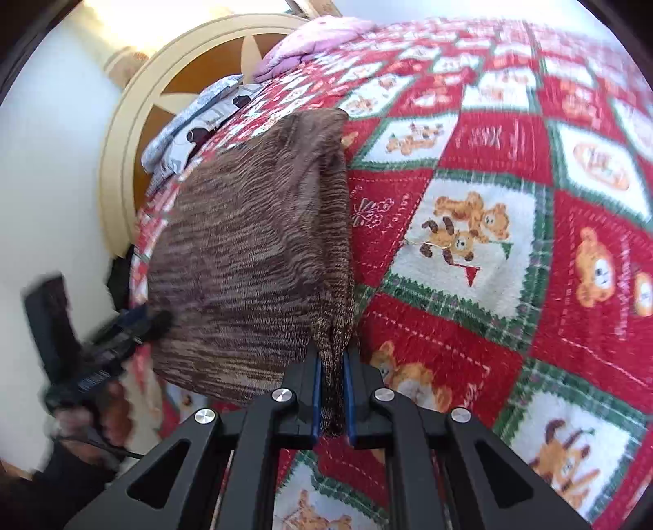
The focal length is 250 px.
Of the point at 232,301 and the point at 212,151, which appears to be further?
the point at 212,151

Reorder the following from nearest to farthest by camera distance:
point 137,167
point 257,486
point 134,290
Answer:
point 257,486, point 134,290, point 137,167

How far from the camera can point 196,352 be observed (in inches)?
6.25

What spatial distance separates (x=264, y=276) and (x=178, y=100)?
1.220 meters

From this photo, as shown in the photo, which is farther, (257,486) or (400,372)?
(400,372)

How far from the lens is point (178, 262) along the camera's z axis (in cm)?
18.5

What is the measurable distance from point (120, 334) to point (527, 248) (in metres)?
0.277

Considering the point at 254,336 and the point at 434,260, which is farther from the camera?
the point at 254,336

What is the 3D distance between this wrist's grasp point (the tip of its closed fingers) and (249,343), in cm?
4.8

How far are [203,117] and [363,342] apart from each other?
2.990ft

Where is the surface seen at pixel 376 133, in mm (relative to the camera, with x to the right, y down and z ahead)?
(46, -143, 210)

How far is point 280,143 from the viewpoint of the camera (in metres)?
0.182

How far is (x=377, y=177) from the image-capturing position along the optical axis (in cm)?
17.5

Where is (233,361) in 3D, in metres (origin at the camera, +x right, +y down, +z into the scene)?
(-0.059, 0.050, 0.141)

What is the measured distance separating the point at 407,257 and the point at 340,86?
1.239 feet

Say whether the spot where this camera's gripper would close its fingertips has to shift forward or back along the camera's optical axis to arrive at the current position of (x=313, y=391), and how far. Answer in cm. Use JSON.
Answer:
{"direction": "back", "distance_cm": 5.0}

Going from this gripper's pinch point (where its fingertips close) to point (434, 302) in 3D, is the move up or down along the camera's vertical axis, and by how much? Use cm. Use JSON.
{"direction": "up", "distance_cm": 2.7}

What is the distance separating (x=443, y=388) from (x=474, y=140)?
16.9 centimetres

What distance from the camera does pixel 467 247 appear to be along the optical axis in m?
0.109

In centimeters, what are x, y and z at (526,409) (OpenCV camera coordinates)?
(7.7, 5.0, 6.5)

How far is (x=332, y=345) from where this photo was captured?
105 millimetres

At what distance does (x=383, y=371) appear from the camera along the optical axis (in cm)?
10.6

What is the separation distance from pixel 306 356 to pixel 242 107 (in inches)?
38.85

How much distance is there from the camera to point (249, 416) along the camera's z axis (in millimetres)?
64

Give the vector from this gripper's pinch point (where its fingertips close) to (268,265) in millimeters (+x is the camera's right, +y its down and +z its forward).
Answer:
(-35, -45, 9)

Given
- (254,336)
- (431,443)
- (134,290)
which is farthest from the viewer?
(134,290)

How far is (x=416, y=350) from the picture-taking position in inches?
4.02
